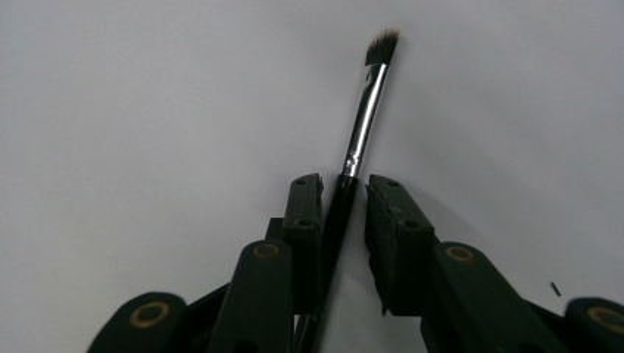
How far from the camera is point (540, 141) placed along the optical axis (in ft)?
0.367

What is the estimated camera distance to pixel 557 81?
0.372 feet

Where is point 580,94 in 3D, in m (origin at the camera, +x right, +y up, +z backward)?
(0.095, 0.029, -0.113)

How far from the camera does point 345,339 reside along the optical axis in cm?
10.9

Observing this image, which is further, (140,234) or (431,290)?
(140,234)

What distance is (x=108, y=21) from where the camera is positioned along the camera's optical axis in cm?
12.5

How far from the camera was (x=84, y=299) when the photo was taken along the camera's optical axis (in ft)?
0.381

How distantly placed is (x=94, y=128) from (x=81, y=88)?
0.017 metres

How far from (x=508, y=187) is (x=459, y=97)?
0.036m

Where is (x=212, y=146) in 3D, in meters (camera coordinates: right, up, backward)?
(-0.036, 0.011, -0.118)

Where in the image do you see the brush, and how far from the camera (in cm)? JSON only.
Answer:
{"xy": [367, 111], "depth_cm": 11.6}

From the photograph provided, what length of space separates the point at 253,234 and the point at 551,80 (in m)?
0.120

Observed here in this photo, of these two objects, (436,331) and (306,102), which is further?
(306,102)

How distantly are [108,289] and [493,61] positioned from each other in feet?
0.535

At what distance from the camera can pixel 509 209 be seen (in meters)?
0.110

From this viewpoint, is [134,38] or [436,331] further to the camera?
[134,38]

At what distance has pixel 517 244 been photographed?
109 mm

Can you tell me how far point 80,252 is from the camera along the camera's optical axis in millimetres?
118
